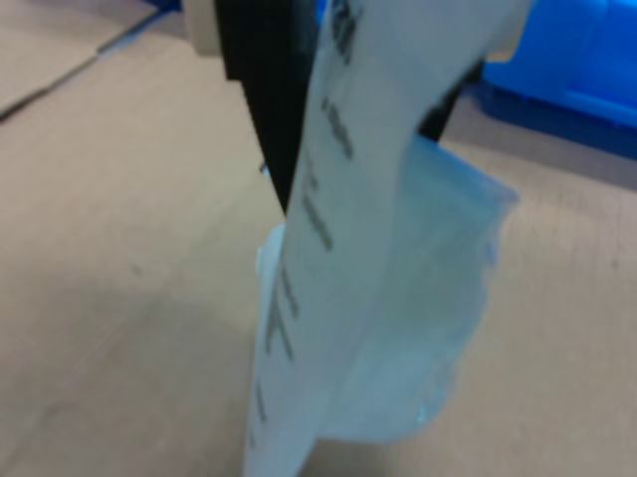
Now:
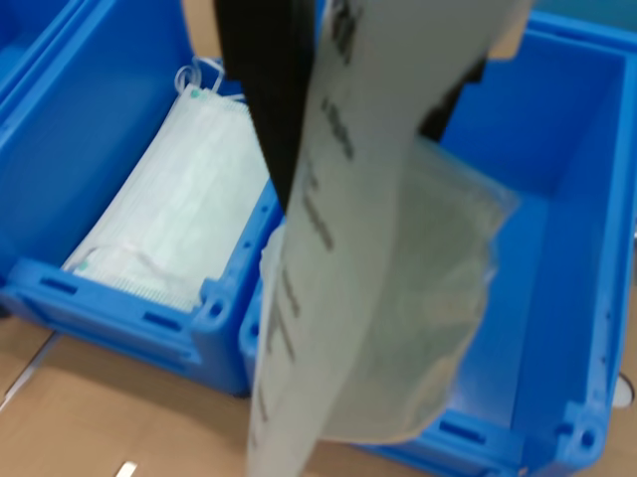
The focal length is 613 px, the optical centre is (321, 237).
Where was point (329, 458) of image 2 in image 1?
[588, 167]
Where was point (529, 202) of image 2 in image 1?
out of view
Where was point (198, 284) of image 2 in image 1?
out of view
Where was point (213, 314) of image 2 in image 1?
out of view
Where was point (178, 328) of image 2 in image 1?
out of view
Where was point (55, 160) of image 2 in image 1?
out of view
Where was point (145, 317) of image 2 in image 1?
out of view
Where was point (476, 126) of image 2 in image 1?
out of view
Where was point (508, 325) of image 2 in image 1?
out of view
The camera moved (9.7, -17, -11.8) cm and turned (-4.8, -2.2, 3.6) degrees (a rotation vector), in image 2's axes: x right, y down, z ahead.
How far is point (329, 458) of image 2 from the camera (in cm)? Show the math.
Same point in image 1: (588, 167)
Lens distortion: small
With the camera's turn undone = (588, 167) rotated by (4.8, 2.2, -3.6) degrees = (614, 95)
Shift in y = 95 − 458 = -363 px
Pixels from centre = 95 − 237 = -142 px
Depth = (focal length × move down − pixels from centre × move ahead) / shift = (613 × (-17) − (-142) × (-11.8)) / (-363) = (-10421 − 1675.6) / (-363) = -12096.6 / (-363) = 33.3 cm
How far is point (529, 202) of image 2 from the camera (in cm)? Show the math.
Same point in image 1: out of view, so can't triangulate
Depth ≈ 42.9 cm
